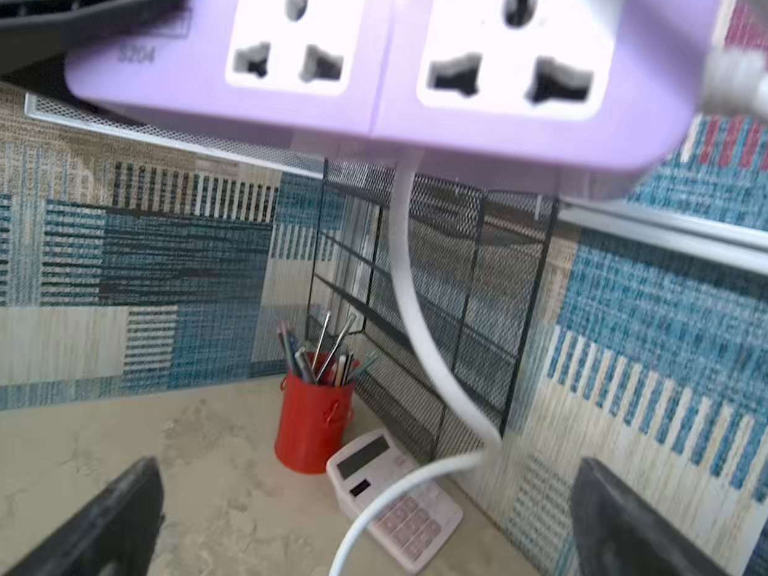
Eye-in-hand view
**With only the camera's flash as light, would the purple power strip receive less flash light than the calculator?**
no

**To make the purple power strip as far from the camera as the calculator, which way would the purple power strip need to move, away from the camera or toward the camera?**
away from the camera

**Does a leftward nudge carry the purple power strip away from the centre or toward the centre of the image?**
toward the centre

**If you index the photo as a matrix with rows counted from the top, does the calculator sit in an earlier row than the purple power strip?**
no

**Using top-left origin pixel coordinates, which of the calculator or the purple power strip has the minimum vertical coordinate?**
the purple power strip

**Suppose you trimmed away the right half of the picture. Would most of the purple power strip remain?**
no

